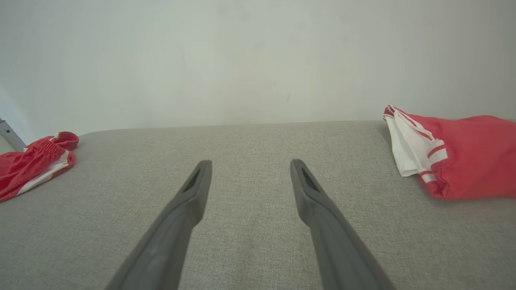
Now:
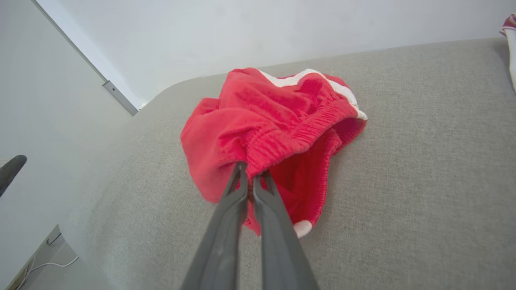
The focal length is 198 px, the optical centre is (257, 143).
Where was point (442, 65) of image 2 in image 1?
[340, 143]
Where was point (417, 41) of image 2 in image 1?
[325, 117]
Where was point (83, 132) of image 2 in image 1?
out of view
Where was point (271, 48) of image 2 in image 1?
[200, 109]
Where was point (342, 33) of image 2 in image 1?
[265, 104]
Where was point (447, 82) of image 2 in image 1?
[345, 159]
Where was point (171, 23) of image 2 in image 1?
[94, 71]
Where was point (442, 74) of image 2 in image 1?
[341, 152]
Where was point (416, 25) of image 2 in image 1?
[323, 104]
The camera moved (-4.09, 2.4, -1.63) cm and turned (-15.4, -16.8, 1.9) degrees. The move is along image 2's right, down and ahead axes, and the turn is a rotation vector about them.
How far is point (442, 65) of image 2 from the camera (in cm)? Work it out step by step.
Match in image 1: (340, 143)
Lens distortion: too large to triangulate
Depth by eye ≈ 23.4 cm
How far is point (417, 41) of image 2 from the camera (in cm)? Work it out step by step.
Match in image 1: (325, 117)
Lens distortion: too large to triangulate
Depth by eye ≈ 40.0 cm
